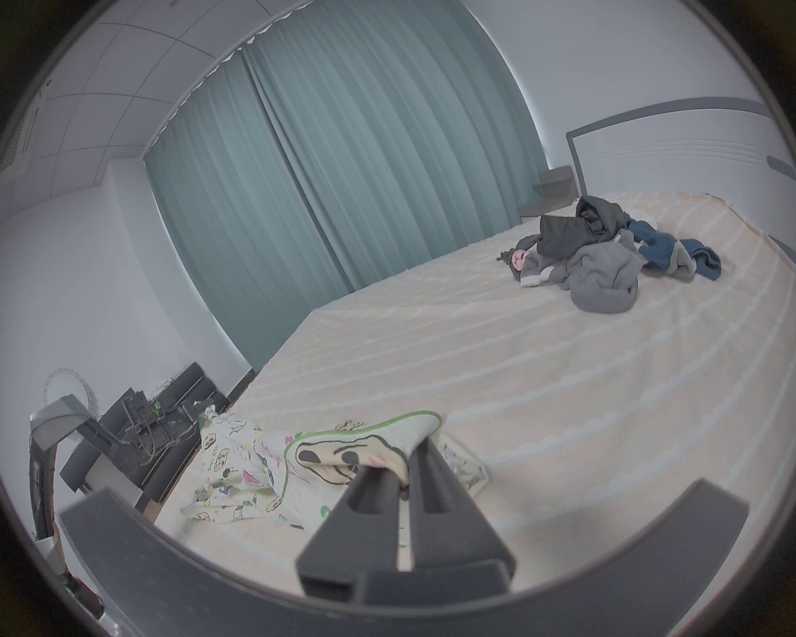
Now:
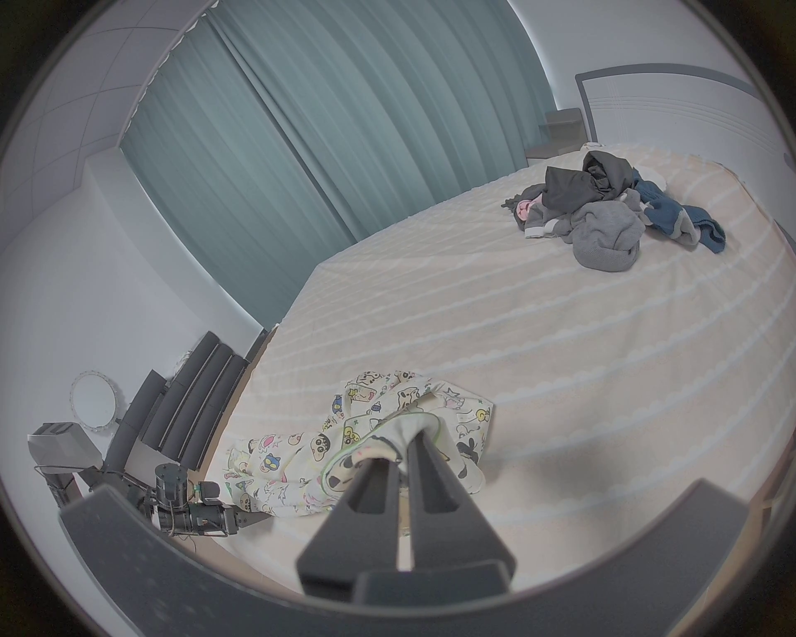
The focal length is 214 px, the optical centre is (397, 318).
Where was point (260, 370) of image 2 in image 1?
[236, 409]
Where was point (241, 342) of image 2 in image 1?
[226, 380]
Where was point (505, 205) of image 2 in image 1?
[500, 258]
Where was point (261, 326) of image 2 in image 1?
[250, 366]
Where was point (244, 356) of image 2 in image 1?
[226, 395]
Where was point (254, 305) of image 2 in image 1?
[245, 344]
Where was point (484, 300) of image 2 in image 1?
[479, 349]
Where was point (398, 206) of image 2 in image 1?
[396, 260]
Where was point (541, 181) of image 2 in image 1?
[536, 231]
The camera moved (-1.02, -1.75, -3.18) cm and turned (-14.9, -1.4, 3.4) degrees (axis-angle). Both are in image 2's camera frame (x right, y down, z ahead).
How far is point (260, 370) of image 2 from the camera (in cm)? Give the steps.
In image 1: (236, 409)
Lens distortion: too large to triangulate
Depth ≈ 74.4 cm
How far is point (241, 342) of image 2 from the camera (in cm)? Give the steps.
In image 1: (226, 380)
Lens distortion: too large to triangulate
Depth ≈ 203.8 cm
